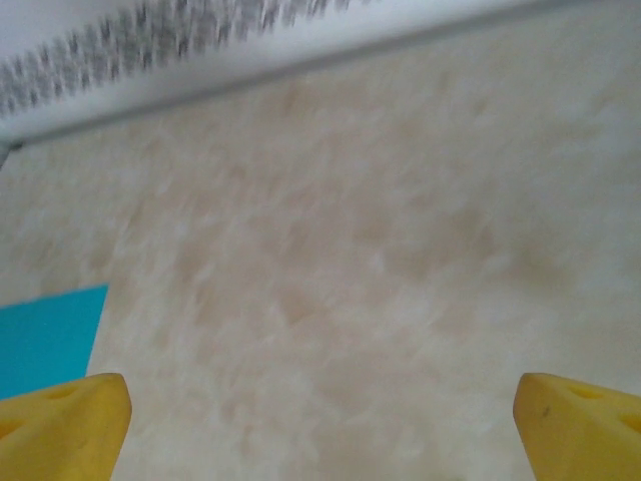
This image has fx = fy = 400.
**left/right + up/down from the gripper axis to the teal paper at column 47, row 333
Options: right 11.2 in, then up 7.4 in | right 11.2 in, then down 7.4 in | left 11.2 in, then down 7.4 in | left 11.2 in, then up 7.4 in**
left 11.2 in, then down 7.4 in

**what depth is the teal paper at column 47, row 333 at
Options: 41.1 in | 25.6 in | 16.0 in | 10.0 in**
16.0 in

